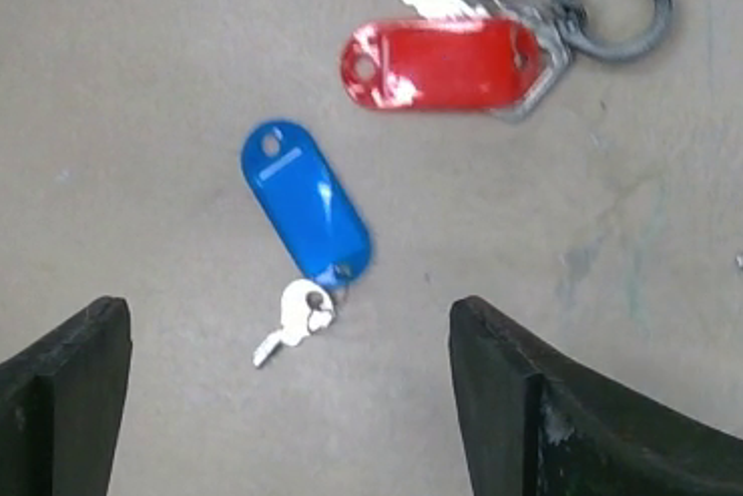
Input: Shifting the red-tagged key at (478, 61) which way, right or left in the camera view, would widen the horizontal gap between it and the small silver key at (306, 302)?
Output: right
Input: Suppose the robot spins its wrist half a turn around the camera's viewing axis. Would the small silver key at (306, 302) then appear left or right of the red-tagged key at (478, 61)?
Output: right
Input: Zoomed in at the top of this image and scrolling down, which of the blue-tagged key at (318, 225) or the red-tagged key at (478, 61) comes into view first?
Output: the red-tagged key
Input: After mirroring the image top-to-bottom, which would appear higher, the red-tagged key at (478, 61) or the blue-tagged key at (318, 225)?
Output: the blue-tagged key
